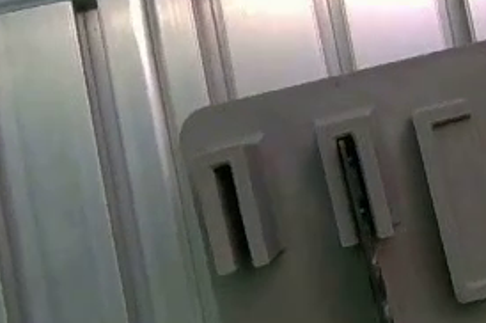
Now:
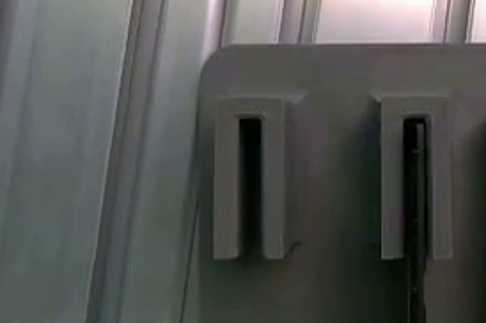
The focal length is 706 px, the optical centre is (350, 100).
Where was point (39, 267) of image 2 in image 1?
out of view
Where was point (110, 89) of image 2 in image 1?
[96, 188]
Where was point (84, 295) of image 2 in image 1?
out of view
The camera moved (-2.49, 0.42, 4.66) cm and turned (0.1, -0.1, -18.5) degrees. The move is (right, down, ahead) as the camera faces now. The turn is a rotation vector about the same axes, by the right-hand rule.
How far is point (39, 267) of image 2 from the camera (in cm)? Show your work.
Match in image 1: out of view, so can't triangulate
Estimated depth ≈ 17.7 cm
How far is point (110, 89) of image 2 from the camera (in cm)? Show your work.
Match in image 1: (96, 188)
Lens distortion: small
With the camera's turn undone = (96, 188) rotated by (-0.1, 0.1, 18.5) degrees = (82, 104)
Disparity in x = 82 − 110 = -28 px
Pixels from centre = 82 − 350 = -268 px
Depth = (focal length × move right − pixels from centre × move ahead) / disparity = (706 × (-2.49) − (-268) × 4.66) / (-28) = (-1757.94 − (-1248.88)) / (-28) = -509.06 / (-28) = 18.2 cm
